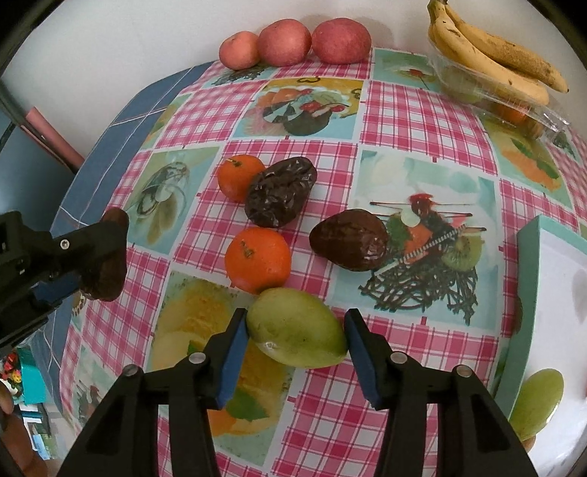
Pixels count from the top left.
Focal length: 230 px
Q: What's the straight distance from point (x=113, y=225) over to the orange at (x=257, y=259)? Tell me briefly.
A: The distance of point (x=113, y=225) from the orange at (x=257, y=259) is about 0.083 m.
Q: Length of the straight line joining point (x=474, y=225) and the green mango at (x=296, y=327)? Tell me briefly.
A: The 3D distance between point (x=474, y=225) and the green mango at (x=296, y=327) comes to 0.139 m.
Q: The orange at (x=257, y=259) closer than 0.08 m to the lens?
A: no
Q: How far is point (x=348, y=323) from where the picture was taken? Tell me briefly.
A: Relative to the camera, point (x=348, y=323) sits at a depth of 0.105 m.
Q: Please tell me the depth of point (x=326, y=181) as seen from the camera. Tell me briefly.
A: Looking through the camera, point (x=326, y=181) is about 0.164 m away.
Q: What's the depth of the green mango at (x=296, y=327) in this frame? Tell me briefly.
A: The distance between the lens and the green mango at (x=296, y=327) is 0.098 m.
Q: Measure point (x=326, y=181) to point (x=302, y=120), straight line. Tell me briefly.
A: The direct distance between point (x=326, y=181) and point (x=302, y=120) works out to 0.076 m.
